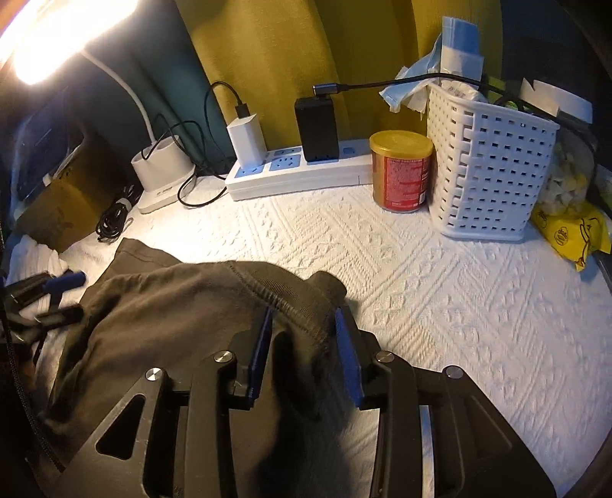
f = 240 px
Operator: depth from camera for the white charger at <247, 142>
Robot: approx. 231 mm
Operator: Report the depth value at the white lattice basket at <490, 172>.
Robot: approx. 117 mm
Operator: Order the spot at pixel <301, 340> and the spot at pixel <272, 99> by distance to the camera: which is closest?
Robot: the spot at pixel <301, 340>
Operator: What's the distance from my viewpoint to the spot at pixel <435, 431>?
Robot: approx. 48 mm
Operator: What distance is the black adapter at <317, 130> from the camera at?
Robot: approx. 210 mm
